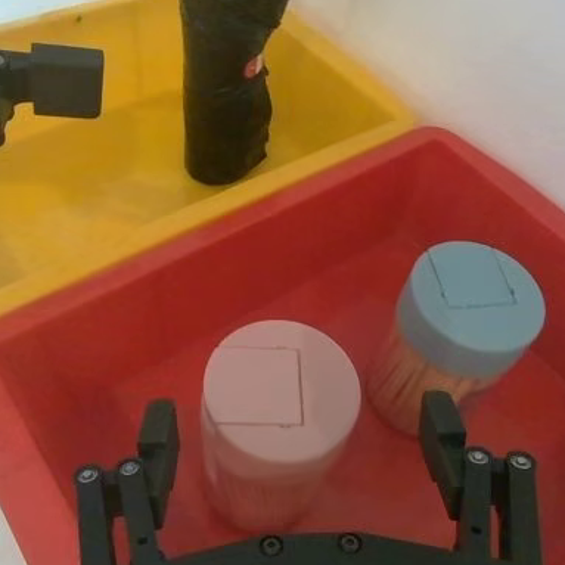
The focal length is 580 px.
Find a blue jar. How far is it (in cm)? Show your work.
Position in the image: (471, 301)
Endpoints: (396, 313), (508, 369)
Apparent size = √((508 − 396)² + (369 − 313)²) = 125 px
Actual size ≈ 4.3 cm
Distance from the camera = focal length × actual size ÷ apparent size = 580 × 4.3 ÷ 125 = 20.0 cm
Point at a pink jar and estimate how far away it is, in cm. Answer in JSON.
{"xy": [279, 391], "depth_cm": 17.4}
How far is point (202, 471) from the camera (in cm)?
24.0
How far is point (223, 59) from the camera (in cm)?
25.3
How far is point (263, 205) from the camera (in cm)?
24.2
